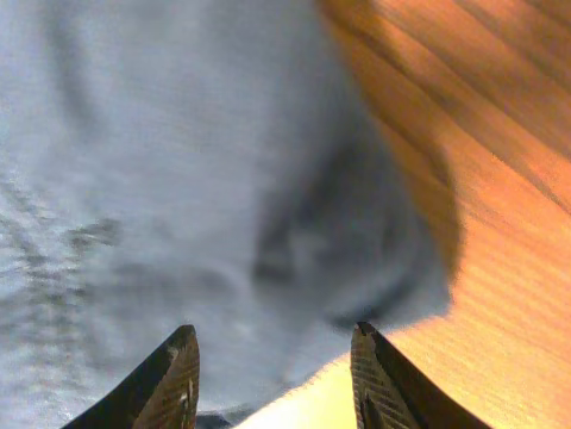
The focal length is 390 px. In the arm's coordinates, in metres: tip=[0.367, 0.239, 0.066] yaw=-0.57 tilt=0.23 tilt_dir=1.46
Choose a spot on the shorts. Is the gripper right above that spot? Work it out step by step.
Shorts: at (74, 179)
Where the gripper would land: (290, 257)
Error right in the image ~ -0.099 m
Error up in the image ~ 0.030 m
Image right, in the arm's axes = (cos(yaw), sin(yaw)) = (cos(-0.57), sin(-0.57)) = (0.842, -0.540)
Image up, in the arm's axes = (-sin(yaw), cos(yaw)) = (0.540, 0.842)
Move = error right * image right + error up * image up = -0.099 * (0.842, -0.540) + 0.030 * (0.540, 0.842) = (-0.067, 0.079) m
New position = tip + move = (0.367, 0.239) + (-0.067, 0.079) = (0.300, 0.318) m
Length of the move = sqrt((-0.067)**2 + 0.079**2) = 0.104 m
Lined up (within 0.02 m)? 0.104 >= 0.02, so no
